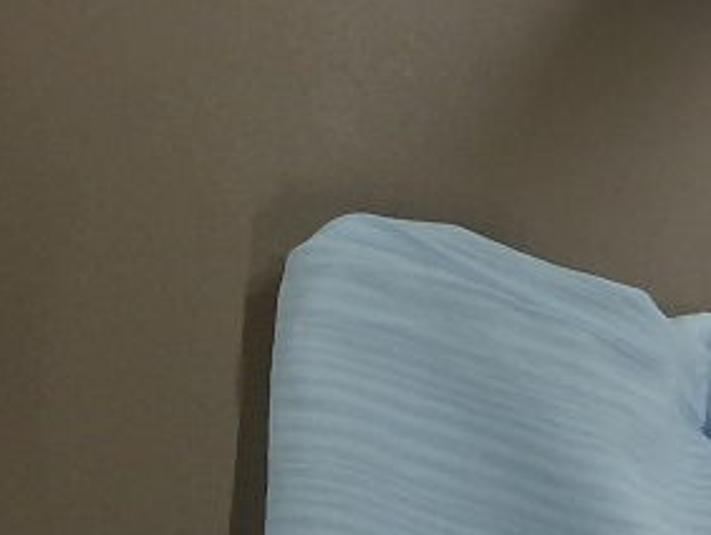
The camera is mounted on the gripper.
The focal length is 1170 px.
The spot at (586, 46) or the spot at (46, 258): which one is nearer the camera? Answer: the spot at (46, 258)
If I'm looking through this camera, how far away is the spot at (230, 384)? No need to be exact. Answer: 0.31 m
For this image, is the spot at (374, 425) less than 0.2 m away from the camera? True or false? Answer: false
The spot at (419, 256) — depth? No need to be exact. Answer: 0.32 m
